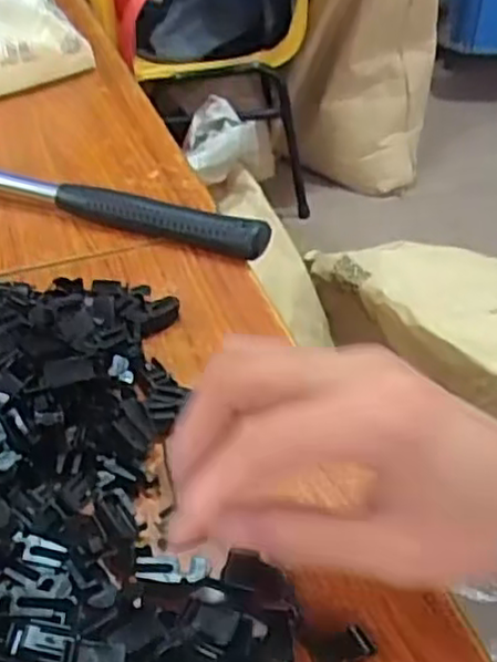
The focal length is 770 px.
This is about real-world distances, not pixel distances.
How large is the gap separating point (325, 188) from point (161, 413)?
1444 millimetres

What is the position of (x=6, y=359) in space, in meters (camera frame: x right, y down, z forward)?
(-0.101, 0.012, 0.313)

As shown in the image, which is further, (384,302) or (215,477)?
(384,302)

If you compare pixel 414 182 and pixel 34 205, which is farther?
pixel 414 182

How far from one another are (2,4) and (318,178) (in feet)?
3.76

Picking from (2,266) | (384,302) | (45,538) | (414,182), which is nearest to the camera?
(45,538)

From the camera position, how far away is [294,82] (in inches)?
62.12

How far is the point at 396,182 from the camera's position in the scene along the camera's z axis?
68.49 inches

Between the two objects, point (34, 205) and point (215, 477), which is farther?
point (34, 205)

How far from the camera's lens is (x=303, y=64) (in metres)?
1.57

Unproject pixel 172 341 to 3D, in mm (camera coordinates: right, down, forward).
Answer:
(-38, 6, 377)

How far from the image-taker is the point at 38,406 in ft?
0.99

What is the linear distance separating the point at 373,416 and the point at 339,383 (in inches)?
0.68

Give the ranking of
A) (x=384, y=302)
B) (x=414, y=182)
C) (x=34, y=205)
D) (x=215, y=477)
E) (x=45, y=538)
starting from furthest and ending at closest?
(x=414, y=182), (x=384, y=302), (x=34, y=205), (x=45, y=538), (x=215, y=477)

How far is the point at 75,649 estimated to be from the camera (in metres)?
0.23

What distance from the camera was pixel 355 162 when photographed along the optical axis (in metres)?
1.71

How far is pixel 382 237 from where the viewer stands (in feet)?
5.84

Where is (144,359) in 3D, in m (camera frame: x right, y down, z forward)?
(-0.048, 0.013, 0.357)

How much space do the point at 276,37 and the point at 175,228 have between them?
113.3cm

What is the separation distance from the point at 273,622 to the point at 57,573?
7.8 cm

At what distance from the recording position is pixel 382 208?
5.690 ft

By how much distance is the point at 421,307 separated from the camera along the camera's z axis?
2.823 ft

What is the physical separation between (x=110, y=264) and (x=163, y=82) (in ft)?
3.90
